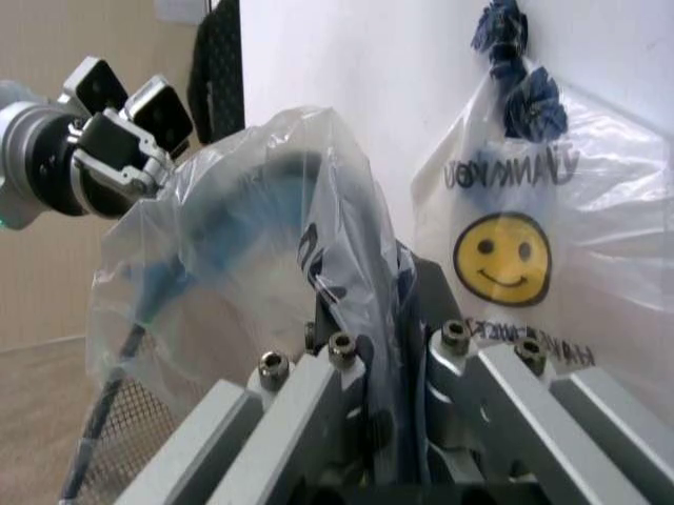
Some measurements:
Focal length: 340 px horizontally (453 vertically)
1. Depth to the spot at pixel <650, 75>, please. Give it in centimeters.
It's about 30.1cm away.
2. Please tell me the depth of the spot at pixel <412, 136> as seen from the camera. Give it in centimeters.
The camera is 52.1cm from the spot at pixel <412, 136>.
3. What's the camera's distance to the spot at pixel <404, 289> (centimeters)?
Maybe 11.4cm.
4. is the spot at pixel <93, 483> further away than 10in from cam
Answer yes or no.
No
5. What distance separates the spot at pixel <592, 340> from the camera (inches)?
12.9in, roughly.
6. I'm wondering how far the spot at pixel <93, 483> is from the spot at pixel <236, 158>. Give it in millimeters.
Around 160mm, point to point.
